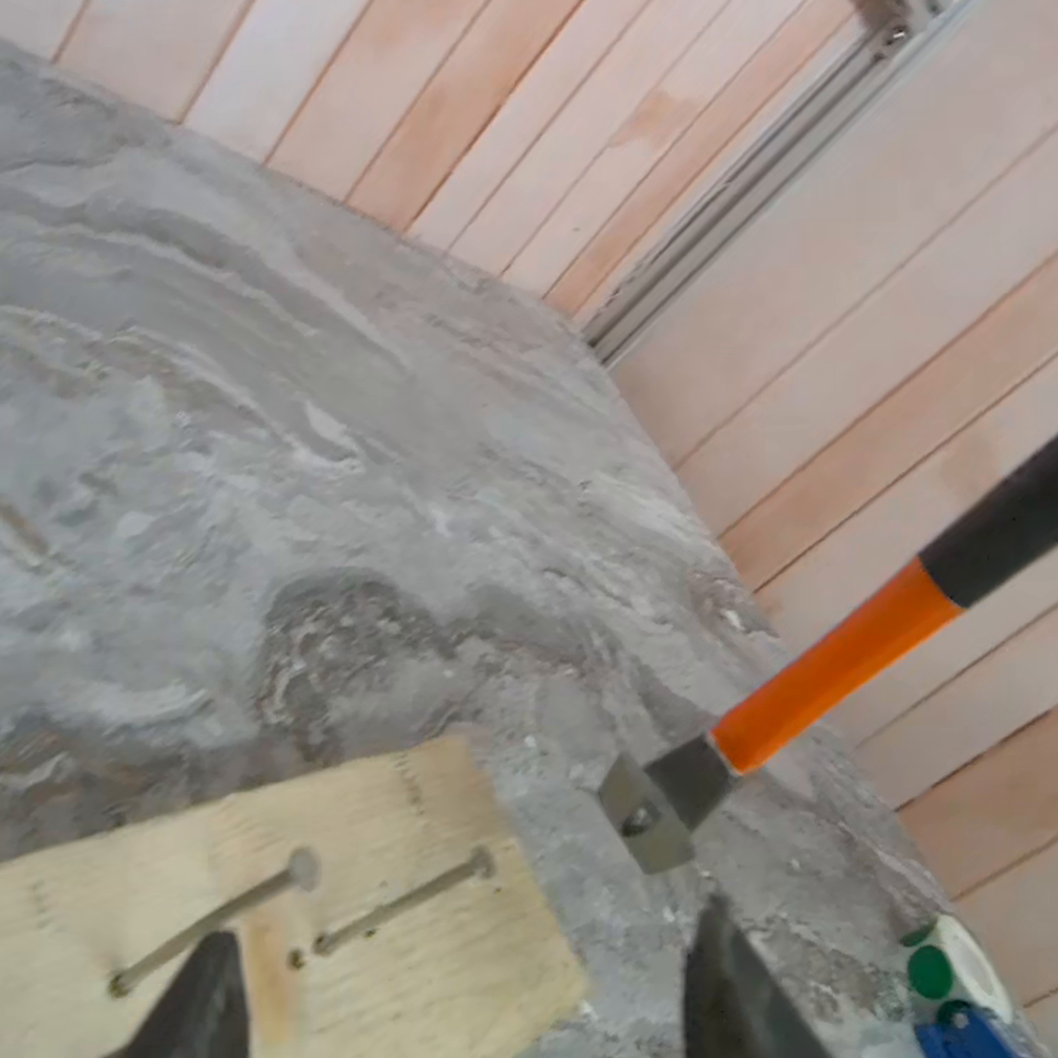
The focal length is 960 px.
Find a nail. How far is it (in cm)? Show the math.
Location: (297, 872)
Opposite edges: (115, 996), (316, 859)
Size in pixels = √((316 − 115)² + (996 − 859)²) = 243 px
Real size ≈ 5.5 cm
Distance = focal length × real size ÷ size in pixels = 960 × 5.5 ÷ 243 = 21.7 cm
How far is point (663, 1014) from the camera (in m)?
0.347
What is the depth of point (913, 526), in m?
0.723
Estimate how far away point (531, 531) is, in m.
0.520
